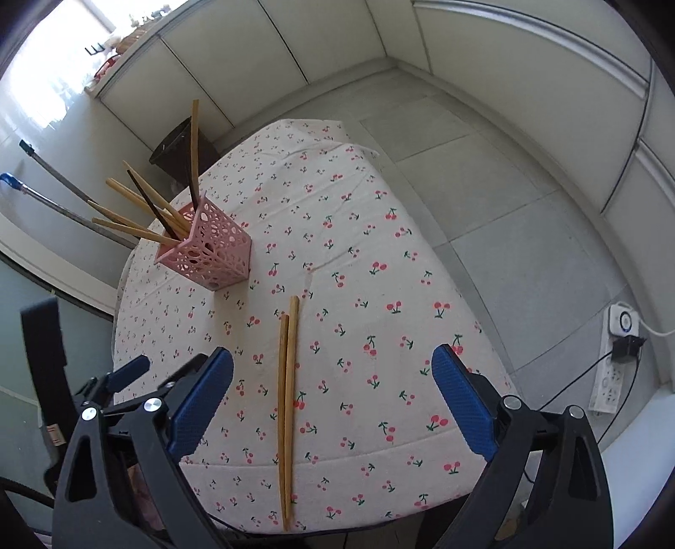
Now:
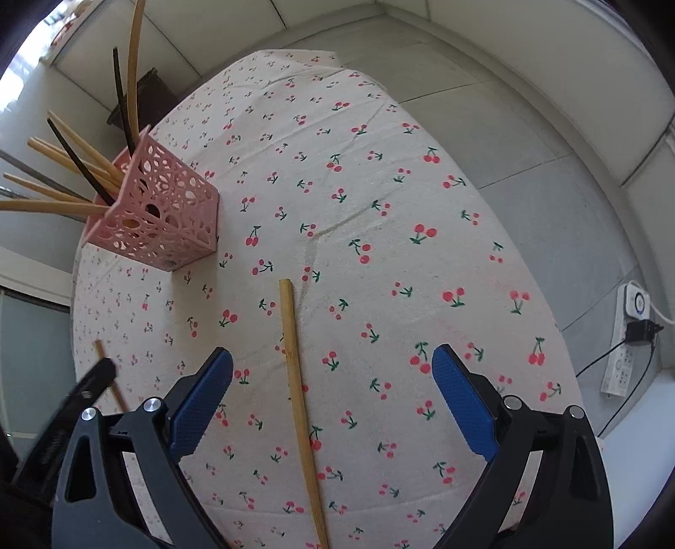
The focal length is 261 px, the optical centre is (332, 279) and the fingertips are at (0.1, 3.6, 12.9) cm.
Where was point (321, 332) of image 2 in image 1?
[310, 329]
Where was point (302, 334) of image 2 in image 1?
[299, 330]
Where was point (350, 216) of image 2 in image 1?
[334, 257]
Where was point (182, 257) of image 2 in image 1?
[223, 281]
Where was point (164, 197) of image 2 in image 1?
[216, 239]
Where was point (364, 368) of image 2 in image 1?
[334, 352]
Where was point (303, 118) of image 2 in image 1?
[310, 186]
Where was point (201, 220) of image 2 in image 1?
[239, 257]
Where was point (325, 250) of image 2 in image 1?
[317, 279]
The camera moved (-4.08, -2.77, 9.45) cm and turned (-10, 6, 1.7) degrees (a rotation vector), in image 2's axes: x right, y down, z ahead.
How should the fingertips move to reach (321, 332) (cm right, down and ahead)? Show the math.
In image 1: (310, 329)
Lens distortion: small
Without the rotation = (310, 329) rotated by (10, -6, -1.7) degrees = (284, 284)
Disparity in y = 284 - 332 = -48 px
Pixels from centre = 284 - 279 = 5 px
Depth = (focal length × move down - pixels from centre × move ahead) / disparity = (261 × (-2.77) - 5 × 9.45) / (-48) = (-722.97 - 47.25) / (-48) = -770.22 / (-48) = 16.0 cm
Right of the camera = (x - centre x) × depth / focal length = (321 - 332) × 16.0 / 261 = -0.7 cm
Down from the camera = (y - centre y) × depth / focal length = (332 - 279) × 16.0 / 261 = 3.2 cm
From the fingertips = (right, down, depth) - fingertips = (-0.7, 3.2, 16.0) - (0.1, 3.6, 12.9) = (-0.8, -0.4, 3.1) cm
Is that point where the fingertips would close? no
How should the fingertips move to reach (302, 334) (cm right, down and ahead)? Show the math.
In image 1: (299, 330)
Lens distortion: small
Without the rotation = (299, 330) rotated by (10, -6, -1.7) degrees = (272, 286)
Disparity in y = 286 - 334 = -48 px
Pixels from centre = 286 - 279 = 7 px
Depth = (focal length × move down - pixels from centre × move ahead) / disparity = (261 × (-2.77) - 7 × 9.45) / (-48) = (-722.97 - 66.15) / (-48) = -789.12 / (-48) = 16.4 cm
Right of the camera = (x - centre x) × depth / focal length = (302 - 332) × 16.4 / 261 = -1.9 cm
Down from the camera = (y - centre y) × depth / focal length = (334 - 279) × 16.4 / 261 = 3.5 cm
From the fingertips = (right, down, depth) - fingertips = (-1.9, 3.5, 16.4) - (0.1, 3.6, 12.9) = (-2.0, -0.1, 3.5) cm
Is that point where the fingertips would close? no
